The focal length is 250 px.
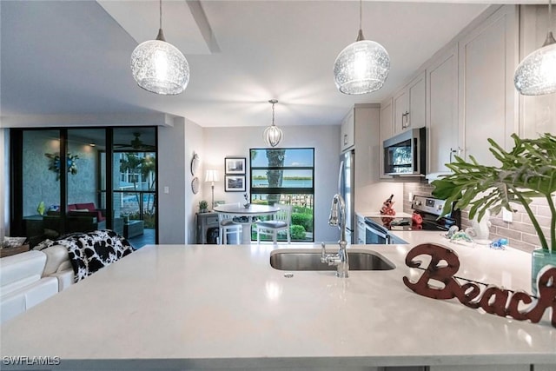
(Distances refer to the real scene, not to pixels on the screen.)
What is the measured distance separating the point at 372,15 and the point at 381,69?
725 millimetres

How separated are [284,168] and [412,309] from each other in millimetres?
4438

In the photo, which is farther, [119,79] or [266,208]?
[266,208]

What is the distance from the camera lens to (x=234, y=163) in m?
5.16

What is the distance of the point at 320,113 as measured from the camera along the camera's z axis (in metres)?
4.05

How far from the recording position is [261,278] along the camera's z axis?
1.09m

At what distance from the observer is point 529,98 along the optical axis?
1303 millimetres

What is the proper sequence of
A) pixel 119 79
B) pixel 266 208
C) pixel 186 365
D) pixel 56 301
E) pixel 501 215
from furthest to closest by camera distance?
pixel 266 208 → pixel 119 79 → pixel 501 215 → pixel 56 301 → pixel 186 365

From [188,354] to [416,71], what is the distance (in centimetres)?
279

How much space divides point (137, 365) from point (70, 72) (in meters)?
2.98

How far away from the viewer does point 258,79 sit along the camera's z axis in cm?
264

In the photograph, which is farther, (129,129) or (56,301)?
(129,129)

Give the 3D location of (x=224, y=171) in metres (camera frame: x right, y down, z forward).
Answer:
(-1.10, -0.29, 5.18)

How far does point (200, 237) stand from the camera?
4.62m

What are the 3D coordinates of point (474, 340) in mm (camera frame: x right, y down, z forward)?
(528, 415, 674)

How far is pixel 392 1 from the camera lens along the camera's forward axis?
1.33 metres

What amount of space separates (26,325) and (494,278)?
1.70 meters

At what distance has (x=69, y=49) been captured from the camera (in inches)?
80.0

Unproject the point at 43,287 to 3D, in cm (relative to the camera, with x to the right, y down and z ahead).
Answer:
(-163, 70, 174)

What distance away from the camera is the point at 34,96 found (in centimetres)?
322

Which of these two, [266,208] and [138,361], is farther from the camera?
[266,208]

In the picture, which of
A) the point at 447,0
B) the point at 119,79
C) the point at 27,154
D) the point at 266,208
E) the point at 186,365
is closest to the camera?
the point at 186,365

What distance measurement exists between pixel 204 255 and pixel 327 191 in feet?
12.6
